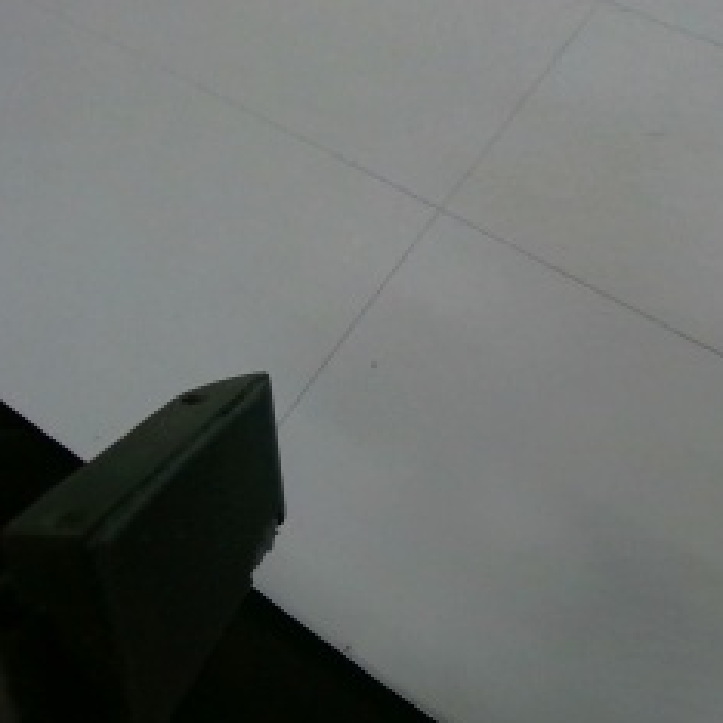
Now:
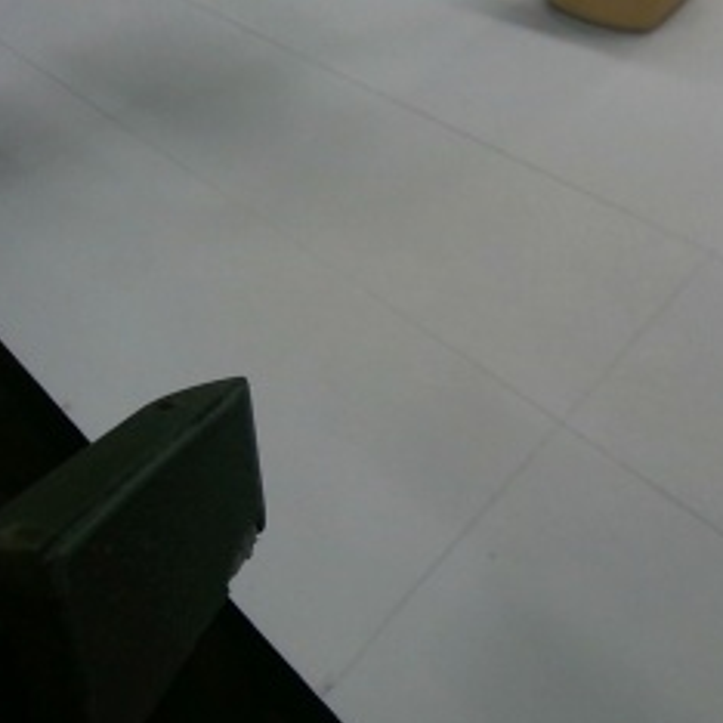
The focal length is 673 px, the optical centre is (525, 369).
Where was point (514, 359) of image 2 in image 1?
[383, 148]
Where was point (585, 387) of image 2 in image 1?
[469, 171]
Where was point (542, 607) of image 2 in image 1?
[441, 417]
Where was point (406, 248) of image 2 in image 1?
[237, 30]
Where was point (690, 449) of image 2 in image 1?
[594, 227]
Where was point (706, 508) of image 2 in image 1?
[615, 289]
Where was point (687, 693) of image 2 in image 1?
[607, 484]
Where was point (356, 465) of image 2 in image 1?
[208, 290]
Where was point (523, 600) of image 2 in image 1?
[419, 413]
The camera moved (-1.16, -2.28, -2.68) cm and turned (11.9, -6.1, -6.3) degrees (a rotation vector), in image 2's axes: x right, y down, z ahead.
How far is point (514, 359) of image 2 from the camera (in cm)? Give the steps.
In image 1: (383, 148)
Lens distortion: small
With the camera's turn undone = (383, 148) rotated by (-11.9, 6.1, 6.3) degrees = (477, 287)
Parallax in y = 287 − 359 = -72 px
Pixels from centre = 287 − 369 = -82 px
Depth = (focal length × move down − pixels from centre × move ahead) / parallax = (673 × (-2.28) − (-82) × (-2.68)) / (-72) = (-1534.44 − 219.76) / (-72) = -1754.2 / (-72) = 24.4 cm
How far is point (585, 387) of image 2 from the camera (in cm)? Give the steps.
In image 1: (469, 171)
Lens distortion: small
With the camera's turn undone = (469, 171) rotated by (-11.9, 6.1, 6.3) degrees = (555, 315)
Parallax in y = 315 − 387 = -72 px
Pixels from centre = 315 − 369 = -54 px
Depth = (focal length × move down − pixels from centre × move ahead) / parallax = (673 × (-2.28) − (-54) × (-2.68)) / (-72) = (-1534.44 − 144.72) / (-72) = -1679.16 / (-72) = 23.3 cm
